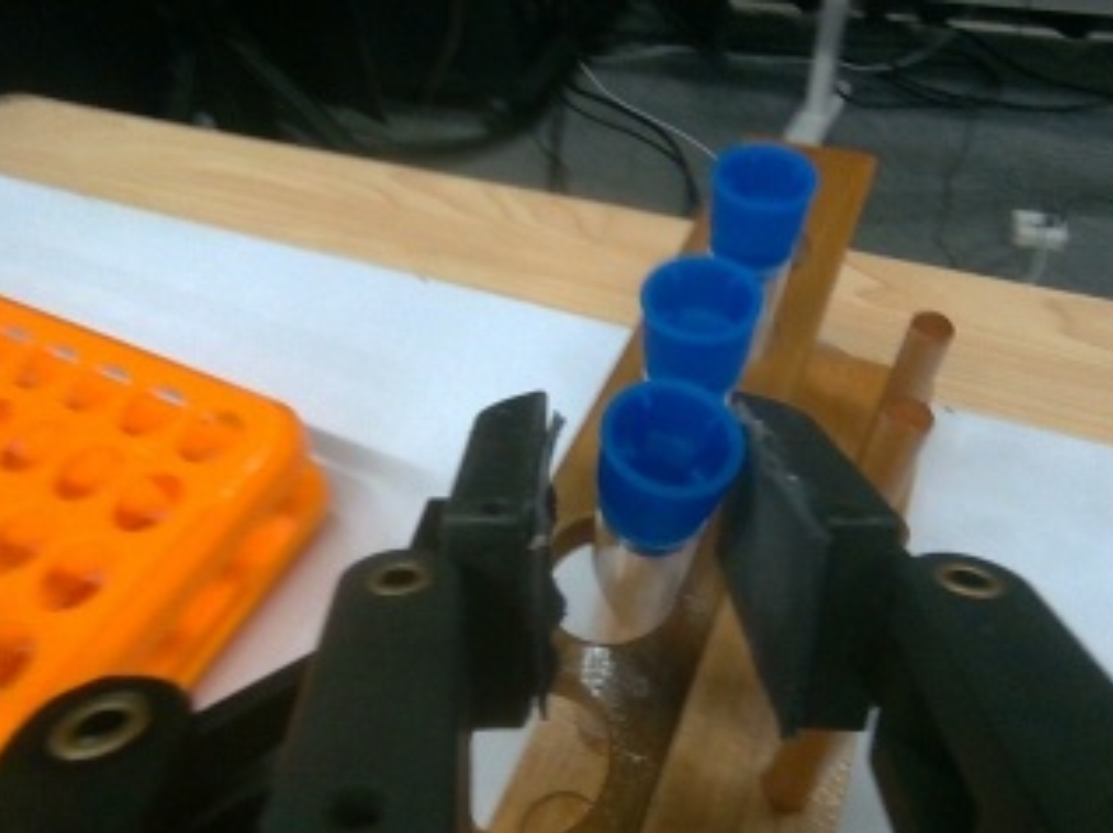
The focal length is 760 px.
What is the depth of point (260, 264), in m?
0.328
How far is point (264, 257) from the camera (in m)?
0.330
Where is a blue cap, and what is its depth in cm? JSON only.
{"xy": [670, 428], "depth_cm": 7.8}
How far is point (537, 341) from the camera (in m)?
0.281
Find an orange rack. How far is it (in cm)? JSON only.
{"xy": [75, 495], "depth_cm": 19.2}
